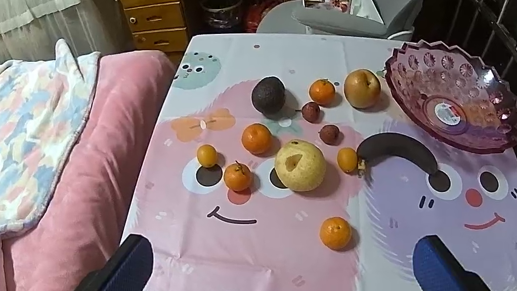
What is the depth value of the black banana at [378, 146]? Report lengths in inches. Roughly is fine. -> 18
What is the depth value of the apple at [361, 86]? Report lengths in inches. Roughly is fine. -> 20
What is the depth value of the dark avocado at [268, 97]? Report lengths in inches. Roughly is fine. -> 19
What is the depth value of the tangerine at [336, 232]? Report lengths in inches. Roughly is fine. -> 15
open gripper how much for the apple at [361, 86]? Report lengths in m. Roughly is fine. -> 0.07
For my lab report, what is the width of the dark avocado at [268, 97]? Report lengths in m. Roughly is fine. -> 0.05
